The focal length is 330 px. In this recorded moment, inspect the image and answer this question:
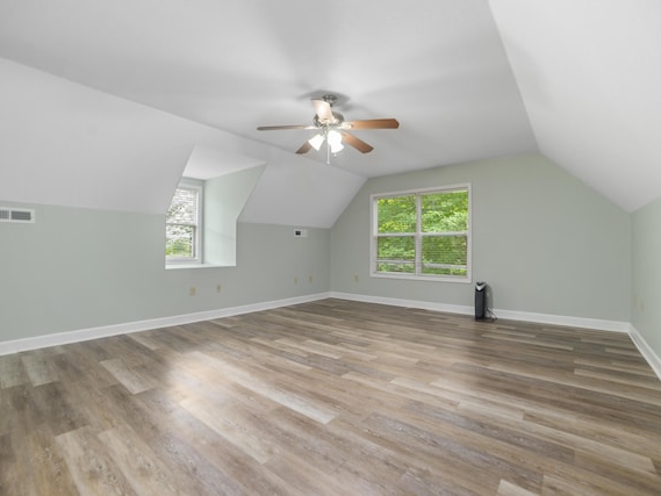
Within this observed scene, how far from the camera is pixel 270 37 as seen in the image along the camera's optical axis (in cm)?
210

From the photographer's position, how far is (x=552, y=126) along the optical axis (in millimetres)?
3033

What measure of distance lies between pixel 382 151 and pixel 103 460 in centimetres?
421

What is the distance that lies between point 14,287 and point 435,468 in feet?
13.2

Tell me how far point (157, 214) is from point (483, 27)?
13.2ft

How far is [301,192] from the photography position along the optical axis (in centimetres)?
548

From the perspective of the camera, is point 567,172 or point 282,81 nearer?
point 282,81

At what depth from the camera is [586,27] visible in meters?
1.43

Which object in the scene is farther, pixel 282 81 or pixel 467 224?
pixel 467 224

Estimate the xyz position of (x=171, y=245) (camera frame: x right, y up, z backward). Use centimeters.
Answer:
(-253, 4, -520)

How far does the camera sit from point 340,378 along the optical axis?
2603 mm

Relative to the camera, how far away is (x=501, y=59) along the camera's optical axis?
230cm

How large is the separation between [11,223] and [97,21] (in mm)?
2410

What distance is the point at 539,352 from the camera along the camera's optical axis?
3.22 m

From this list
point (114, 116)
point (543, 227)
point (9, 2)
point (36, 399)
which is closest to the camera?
point (9, 2)

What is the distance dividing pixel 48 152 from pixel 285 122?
7.41 feet

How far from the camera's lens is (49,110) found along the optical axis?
280 centimetres

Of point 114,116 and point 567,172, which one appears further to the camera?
point 567,172

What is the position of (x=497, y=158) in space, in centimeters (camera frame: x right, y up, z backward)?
(248, 133, -484)

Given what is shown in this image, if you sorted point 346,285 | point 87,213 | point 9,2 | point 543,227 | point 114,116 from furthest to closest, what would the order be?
point 346,285, point 543,227, point 87,213, point 114,116, point 9,2

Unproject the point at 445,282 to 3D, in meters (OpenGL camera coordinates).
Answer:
(1.89, -0.57, -5.35)

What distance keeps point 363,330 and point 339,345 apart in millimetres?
714

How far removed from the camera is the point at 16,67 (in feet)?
8.06
